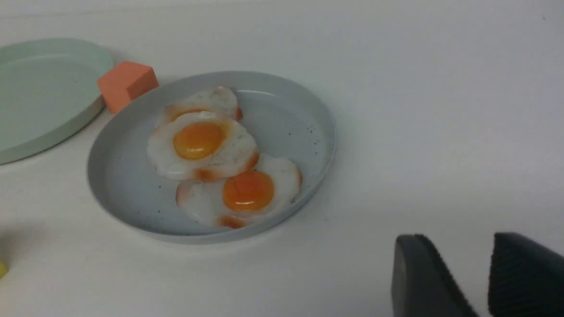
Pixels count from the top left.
pixel (106, 10) minus pixel (435, 290) depth (cm): 48.7
camera-to-pixel (241, 7) distance (cm): 54.8
the grey plate at (300, 120) depth (cm): 37.0
pixel (479, 51) or pixel (245, 260) in front: pixel (245, 260)
pixel (102, 184) depth (from camera) (cm): 32.4
pixel (385, 126) camera range (cm): 36.0
